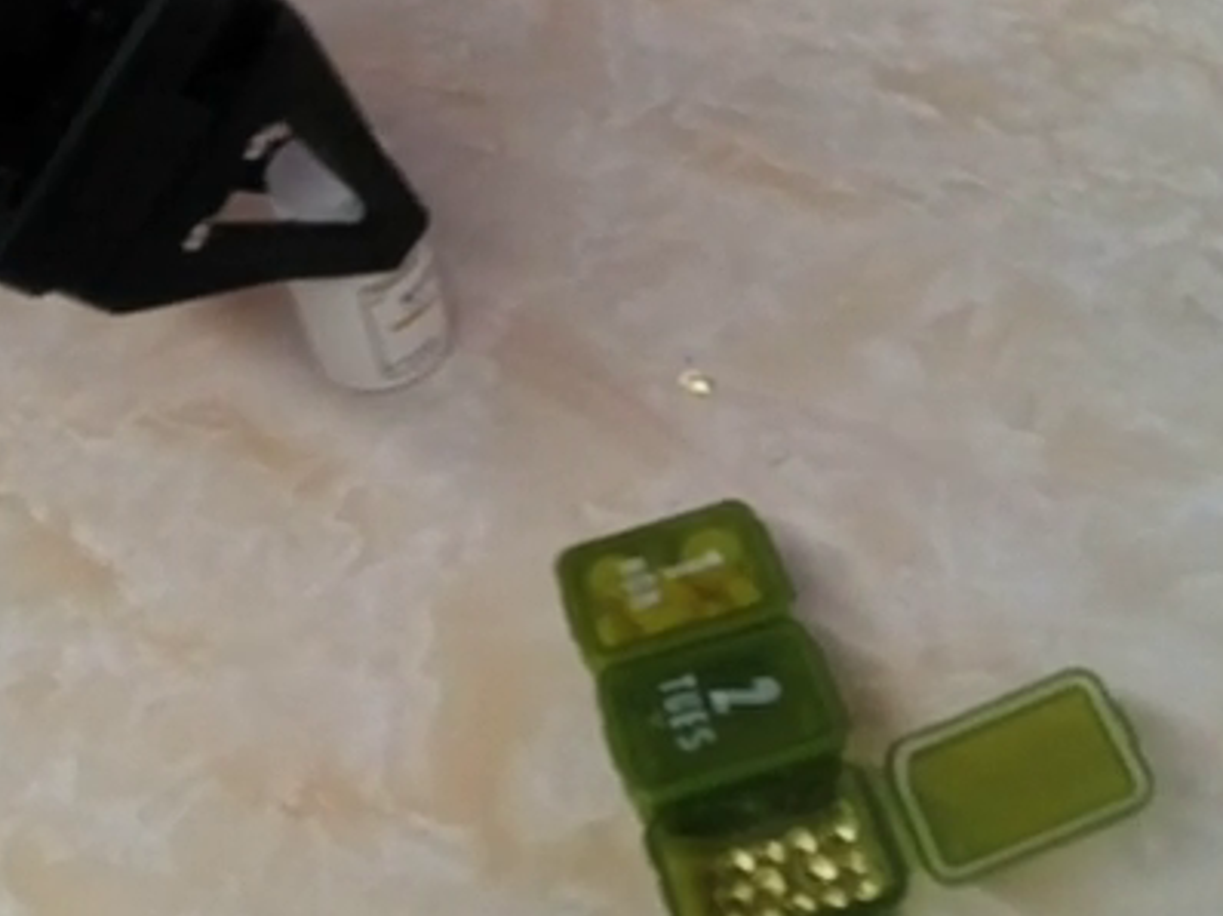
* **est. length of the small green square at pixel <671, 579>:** 0.041 m
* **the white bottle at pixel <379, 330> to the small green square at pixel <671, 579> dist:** 0.098 m
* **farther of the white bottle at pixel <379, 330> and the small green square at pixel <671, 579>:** the white bottle
